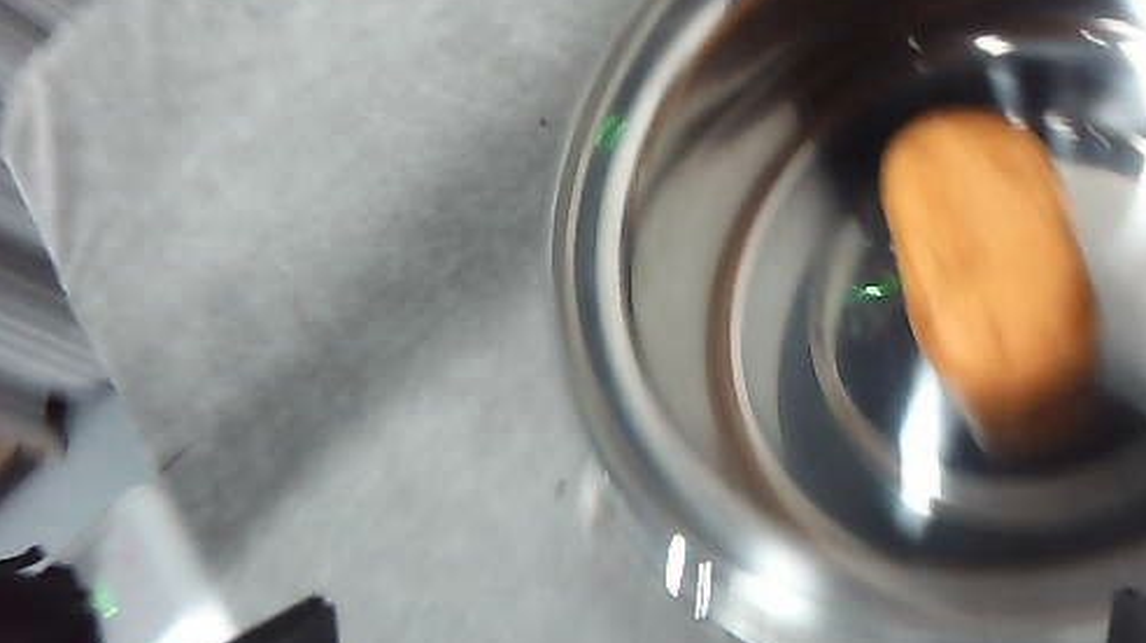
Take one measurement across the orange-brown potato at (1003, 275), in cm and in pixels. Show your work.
True size ~ 5.0 cm
Endpoints: (904, 304), (1081, 253)
Apparent size = sqrt((1081 - 904)**2 + (304 - 253)**2) = 184 px
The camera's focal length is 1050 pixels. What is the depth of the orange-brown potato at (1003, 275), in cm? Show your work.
Depth = focal length * true size / apparent size = 1050 * 5.0 / 184 = 28.5 cm
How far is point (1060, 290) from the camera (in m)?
0.286
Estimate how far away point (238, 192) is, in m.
0.559
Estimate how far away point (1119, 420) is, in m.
0.338
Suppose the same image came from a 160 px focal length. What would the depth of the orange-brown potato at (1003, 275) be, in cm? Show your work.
Depth = focal length * true size / apparent size = 160 * 5.0 / 184 = 4.3 cm
